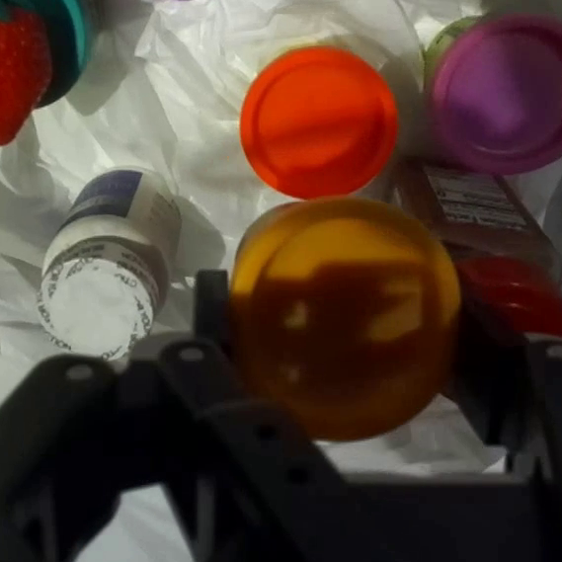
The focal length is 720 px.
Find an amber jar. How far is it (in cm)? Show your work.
Position in the image: (356, 289)
Endpoints: (336, 197), (356, 439)
Span in the image = sqrt((356 - 336)^2 + (439 - 197)^2) = 243 px
Actual span ≈ 4.9 cm
Distance from the camera = focal length * actual span / span in the image = 720 * 4.9 / 243 = 14.5 cm
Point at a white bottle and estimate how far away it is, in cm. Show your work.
Position in the image: (109, 260)
Endpoints: (47, 248), (171, 275)
Span in the image = sqrt((171 - 47)^2 + (275 - 248)^2) = 127 px
Actual span ≈ 4.4 cm
Distance from the camera = focal length * actual span / span in the image = 720 * 4.4 / 127 = 24.9 cm
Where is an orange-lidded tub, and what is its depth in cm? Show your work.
Position in the image: (322, 122)
Endpoints: (240, 132), (398, 111)
Span in the image = sqrt((398 - 240)^2 + (132 - 111)^2) = 159 px
Actual span ≈ 5.1 cm
Distance from the camera = focal length * actual span / span in the image = 720 * 5.1 / 159 = 23.1 cm
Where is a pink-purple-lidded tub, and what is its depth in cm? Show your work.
Position in the image: (514, 92)
Endpoints: (506, 15), (522, 172)
Span in the image = sqrt((522 - 506)^2 + (172 - 15)^2) = 158 px
Actual span ≈ 5.1 cm
Distance from the camera = focal length * actual span / span in the image = 720 * 5.1 / 158 = 23.2 cm
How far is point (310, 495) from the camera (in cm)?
8.4
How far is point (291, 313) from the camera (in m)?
0.145
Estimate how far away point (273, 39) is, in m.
0.272
